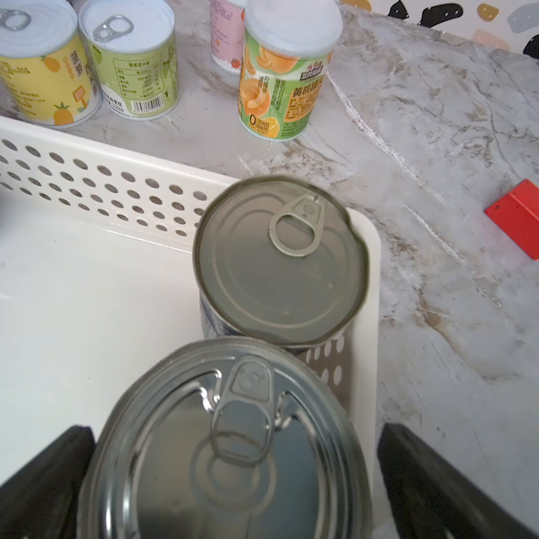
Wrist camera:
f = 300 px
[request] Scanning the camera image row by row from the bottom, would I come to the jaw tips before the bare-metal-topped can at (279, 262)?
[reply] yes
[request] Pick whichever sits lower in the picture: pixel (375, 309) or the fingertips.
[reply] the fingertips
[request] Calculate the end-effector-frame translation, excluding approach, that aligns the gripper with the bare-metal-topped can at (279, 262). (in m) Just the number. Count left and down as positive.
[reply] (-0.02, -0.03)
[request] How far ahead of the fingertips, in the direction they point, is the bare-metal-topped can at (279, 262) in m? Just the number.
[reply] 0.05
